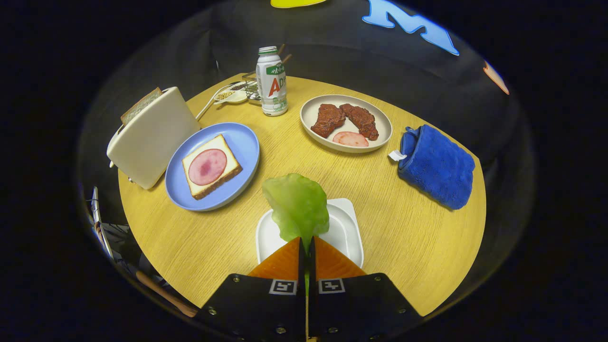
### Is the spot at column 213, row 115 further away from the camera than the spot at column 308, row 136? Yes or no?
Yes

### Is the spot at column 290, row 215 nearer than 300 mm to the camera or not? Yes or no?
Yes

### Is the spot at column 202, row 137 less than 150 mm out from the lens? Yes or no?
No

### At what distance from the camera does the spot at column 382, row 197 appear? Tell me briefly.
I'd estimate 233 mm.

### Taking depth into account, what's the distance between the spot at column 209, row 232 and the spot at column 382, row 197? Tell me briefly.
Roughly 295 mm.

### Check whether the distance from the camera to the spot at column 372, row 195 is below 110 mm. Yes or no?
No

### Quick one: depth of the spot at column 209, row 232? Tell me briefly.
Depth: 190 mm.

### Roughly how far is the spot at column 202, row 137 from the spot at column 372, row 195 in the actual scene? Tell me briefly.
About 363 mm, straight-line.

